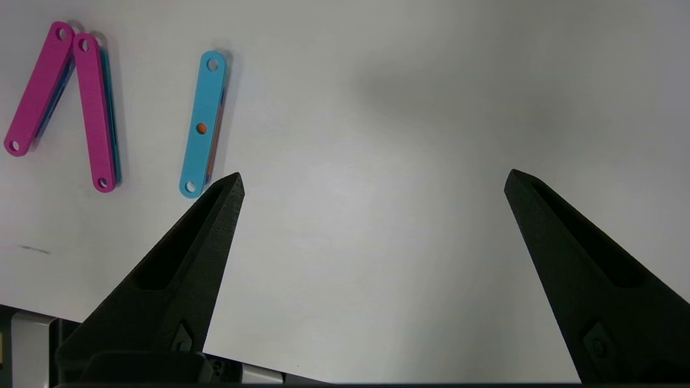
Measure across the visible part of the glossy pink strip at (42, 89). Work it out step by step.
Real size ≈ 2.3 cm
Opposite edges: (27, 84), (53, 94)
Apparent size = √((53 − 27)² + (94 − 84)²) = 28 px
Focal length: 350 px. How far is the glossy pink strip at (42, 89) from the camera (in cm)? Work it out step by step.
Distance = focal length × real size / apparent size = 350 × 2.3 / 28 = 28.7 cm
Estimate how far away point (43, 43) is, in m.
0.291
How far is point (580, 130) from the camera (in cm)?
25.5
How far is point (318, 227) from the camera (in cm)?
29.9
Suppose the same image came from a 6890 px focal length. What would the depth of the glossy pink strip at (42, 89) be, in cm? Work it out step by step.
Distance = focal length × real size / apparent size = 6890 × 2.3 / 28 = 566.0 cm
